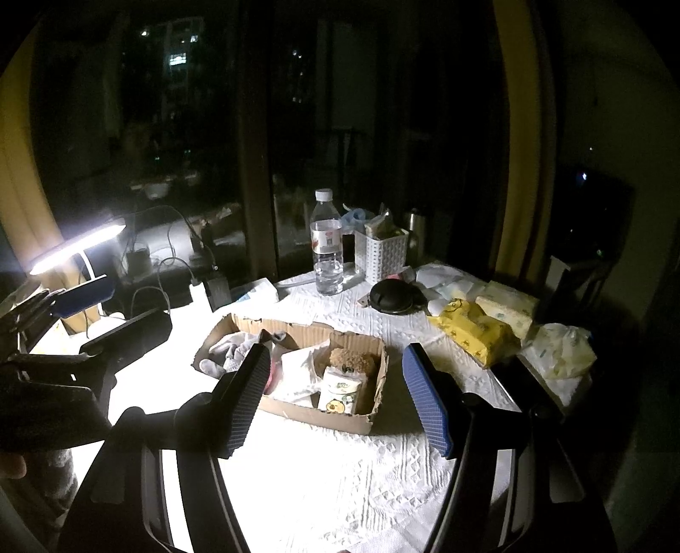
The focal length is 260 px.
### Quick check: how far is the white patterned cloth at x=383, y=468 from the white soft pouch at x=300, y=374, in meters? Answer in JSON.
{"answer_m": 0.168}

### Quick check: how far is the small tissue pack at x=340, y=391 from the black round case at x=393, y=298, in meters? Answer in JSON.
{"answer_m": 0.249}

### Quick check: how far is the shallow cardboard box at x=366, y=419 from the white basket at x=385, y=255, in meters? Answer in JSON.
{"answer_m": 0.380}

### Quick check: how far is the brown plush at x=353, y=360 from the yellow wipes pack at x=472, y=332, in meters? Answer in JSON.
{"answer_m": 0.208}

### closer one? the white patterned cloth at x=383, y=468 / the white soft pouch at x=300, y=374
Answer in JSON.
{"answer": "white patterned cloth"}

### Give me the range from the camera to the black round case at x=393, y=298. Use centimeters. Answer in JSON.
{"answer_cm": 50.0}

